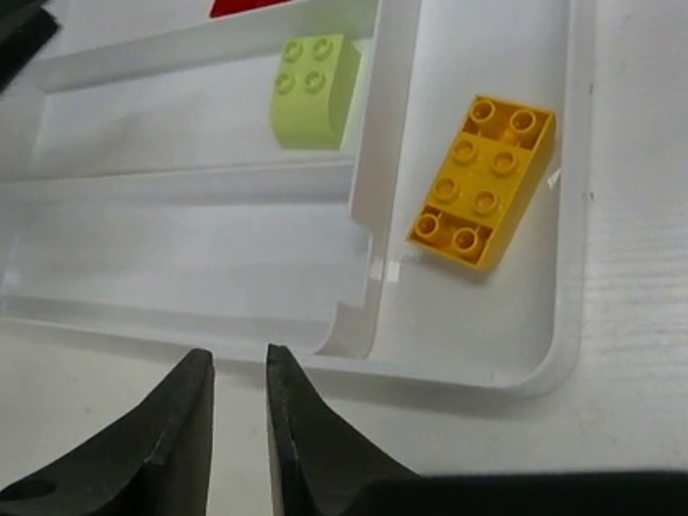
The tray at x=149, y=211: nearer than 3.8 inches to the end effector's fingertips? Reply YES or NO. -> NO
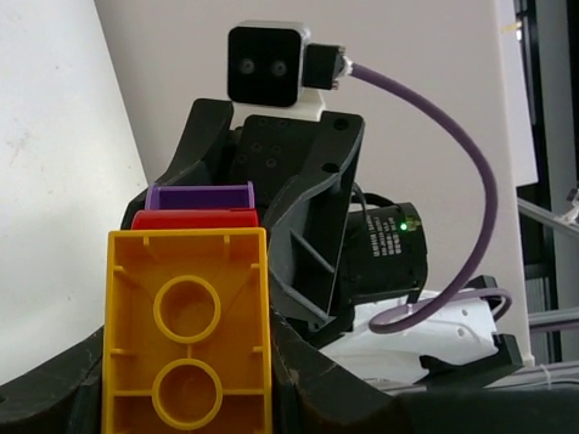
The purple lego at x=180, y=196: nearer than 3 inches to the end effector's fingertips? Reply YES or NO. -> YES
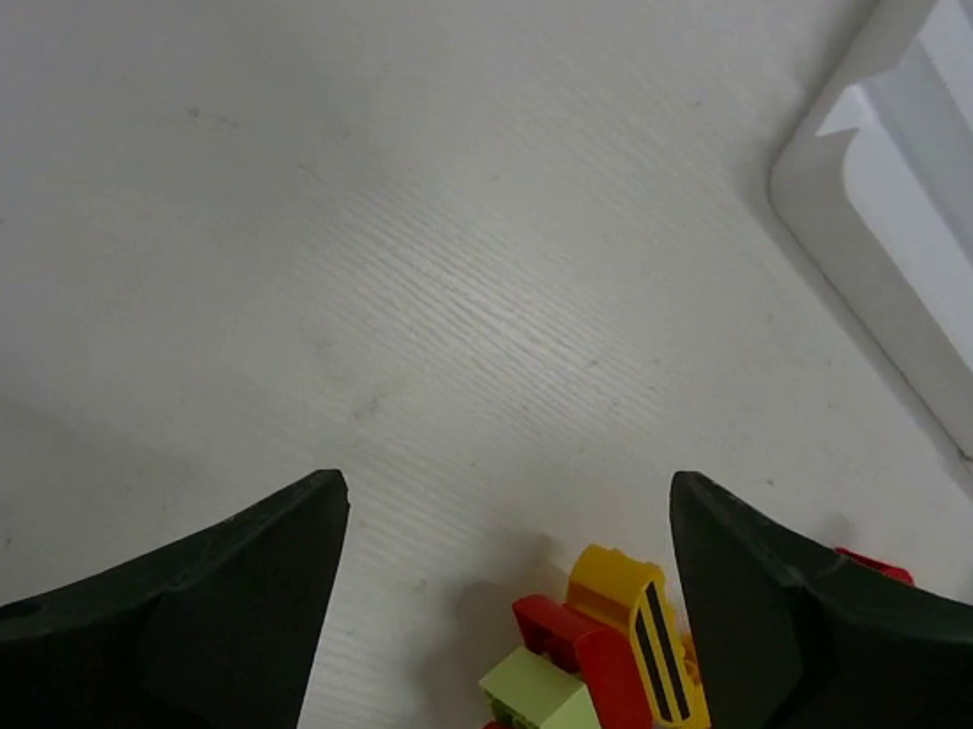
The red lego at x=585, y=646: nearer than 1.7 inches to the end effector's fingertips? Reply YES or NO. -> NO
